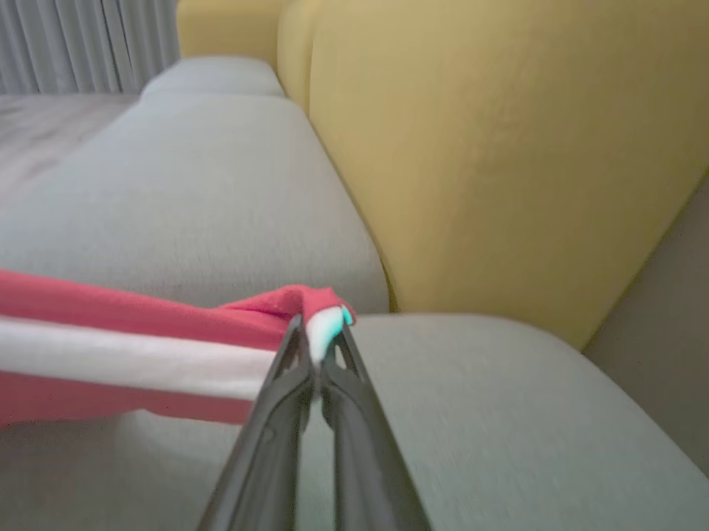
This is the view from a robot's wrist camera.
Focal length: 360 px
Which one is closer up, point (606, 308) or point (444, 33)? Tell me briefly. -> Looking at point (606, 308) and point (444, 33), the camera sits closer to point (444, 33).
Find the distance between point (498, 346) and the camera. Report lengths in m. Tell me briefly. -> The distance between the lens and point (498, 346) is 0.336 meters.
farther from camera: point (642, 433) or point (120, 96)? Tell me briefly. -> Ranking point (642, 433) and point (120, 96) by depth, the farther comes out as point (120, 96).
